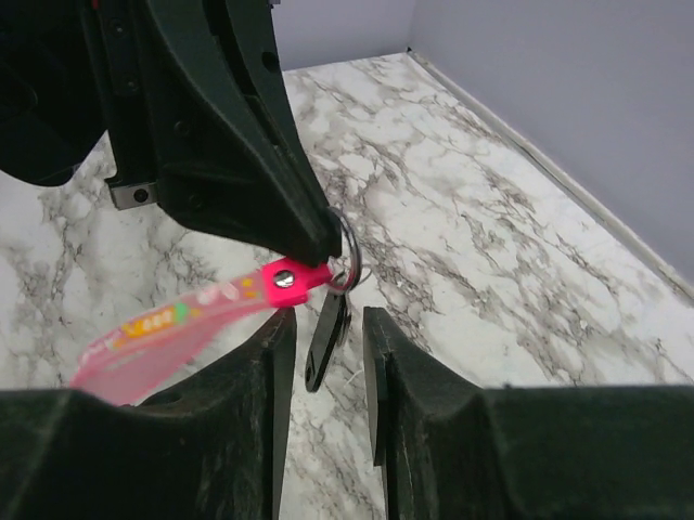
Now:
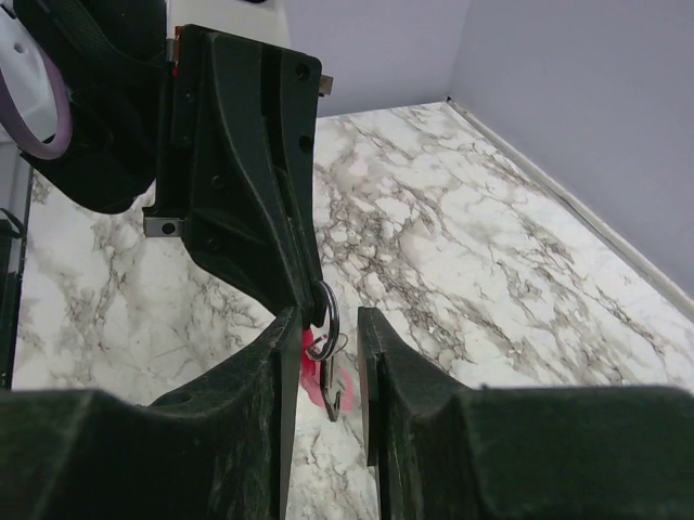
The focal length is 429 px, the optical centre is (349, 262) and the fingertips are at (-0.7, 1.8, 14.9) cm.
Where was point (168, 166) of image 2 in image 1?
[120, 123]
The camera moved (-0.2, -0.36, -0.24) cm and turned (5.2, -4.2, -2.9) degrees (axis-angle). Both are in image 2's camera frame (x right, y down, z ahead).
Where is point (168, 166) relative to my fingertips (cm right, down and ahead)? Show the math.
In image 1: (120, 123)
Lens distortion: small
Without the rotation = (120, 123) rotated by (-5.2, 4.2, 2.9) degrees = (170, 159)
Parallax in y = 159 - 166 = -7 px, too small to triangulate
Estimated depth ~ 19.9 cm
Right of the camera = (x - centre x) * depth / focal length = (168 - 349) * 19.9 / 429 = -8.4 cm
Down from the camera = (y - centre y) * depth / focal length = (166 - 262) * 19.9 / 429 = -4.5 cm
Offset = (right, down, depth) - fingertips = (-8.4, -4.5, 19.9) - (-0.7, 1.8, 14.9) = (-7.7, -6.3, 5.0) cm
Between the fingers? no
